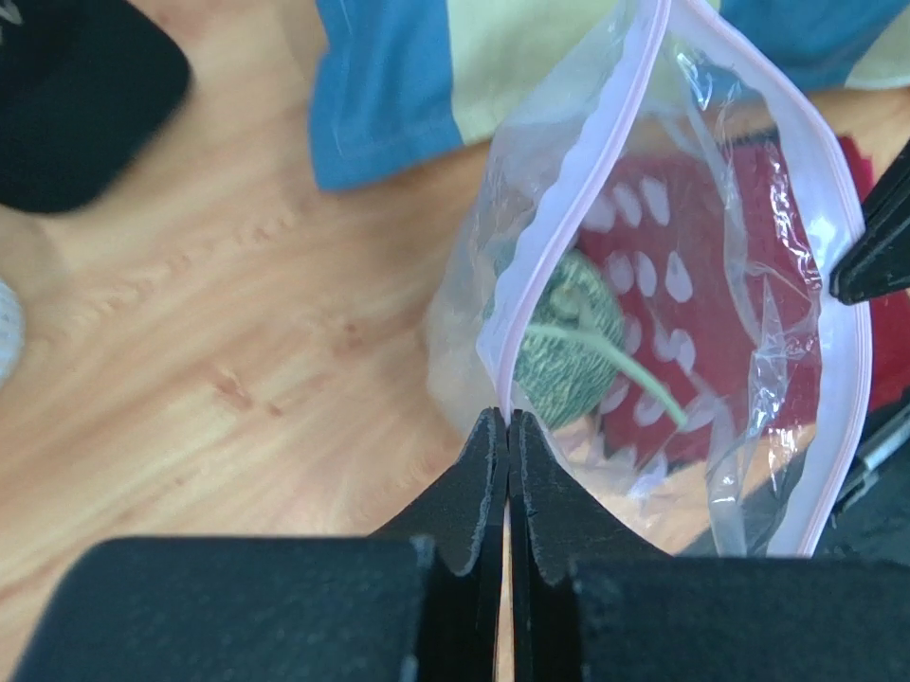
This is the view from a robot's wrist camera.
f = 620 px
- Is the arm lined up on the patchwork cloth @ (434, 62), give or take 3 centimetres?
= no
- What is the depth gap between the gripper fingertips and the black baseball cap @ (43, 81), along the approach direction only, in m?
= 0.30
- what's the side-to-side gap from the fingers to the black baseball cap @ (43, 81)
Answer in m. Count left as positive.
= 0.31
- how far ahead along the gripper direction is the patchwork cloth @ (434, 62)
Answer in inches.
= 12
